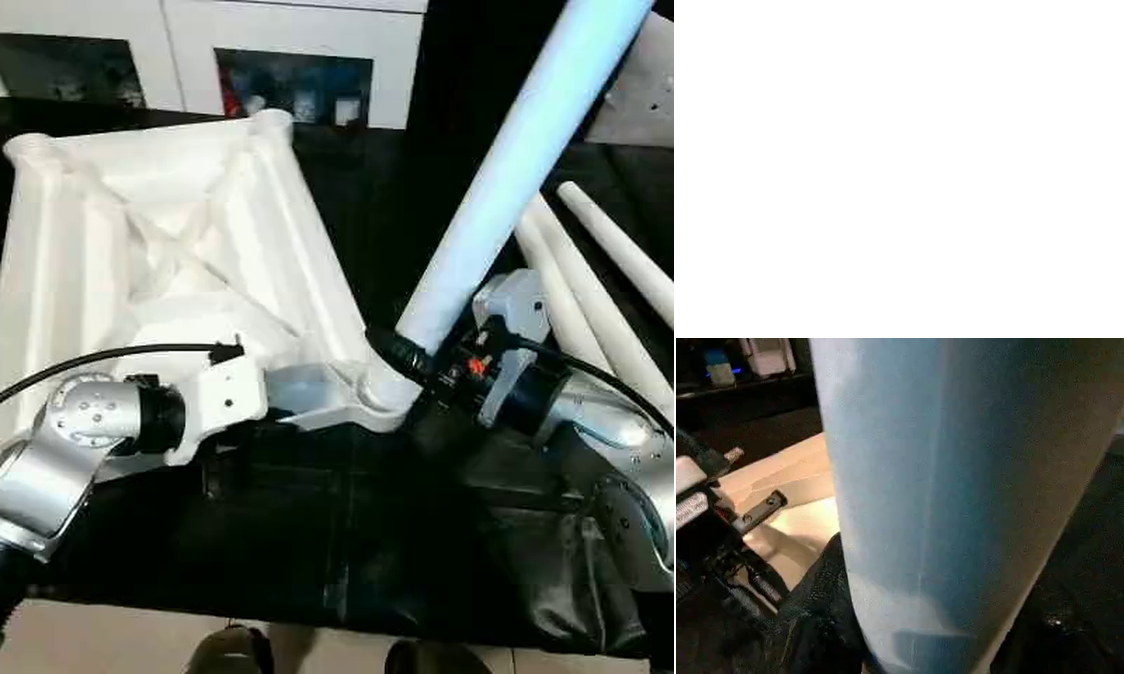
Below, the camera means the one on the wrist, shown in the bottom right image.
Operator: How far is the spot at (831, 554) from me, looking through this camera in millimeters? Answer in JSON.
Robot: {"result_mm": 87}
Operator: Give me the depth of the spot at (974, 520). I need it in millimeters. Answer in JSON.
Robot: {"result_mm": 45}
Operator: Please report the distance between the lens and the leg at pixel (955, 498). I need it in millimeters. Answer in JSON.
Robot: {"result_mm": 43}
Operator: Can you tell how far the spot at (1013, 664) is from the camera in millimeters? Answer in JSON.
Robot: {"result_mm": 72}
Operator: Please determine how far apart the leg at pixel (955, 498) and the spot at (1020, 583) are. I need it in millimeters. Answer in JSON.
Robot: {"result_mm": 28}
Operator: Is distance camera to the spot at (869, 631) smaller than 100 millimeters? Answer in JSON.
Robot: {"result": true}
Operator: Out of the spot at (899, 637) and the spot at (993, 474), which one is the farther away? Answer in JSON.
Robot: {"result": "spot at (899, 637)"}
